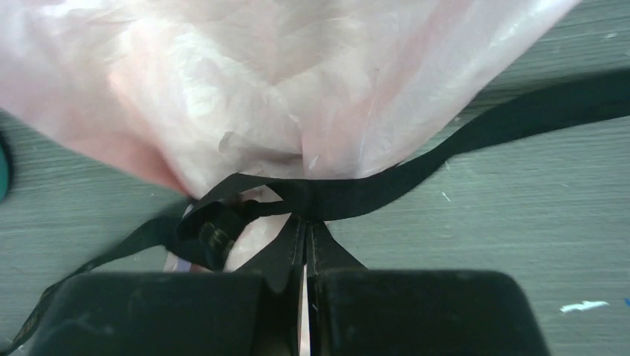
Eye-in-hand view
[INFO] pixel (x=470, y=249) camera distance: 0.223 m
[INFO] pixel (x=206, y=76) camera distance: 0.206 m
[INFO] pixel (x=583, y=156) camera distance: 0.194 m
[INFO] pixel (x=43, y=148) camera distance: 0.241 m
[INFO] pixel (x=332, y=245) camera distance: 0.103 m
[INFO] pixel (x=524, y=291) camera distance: 0.227 m
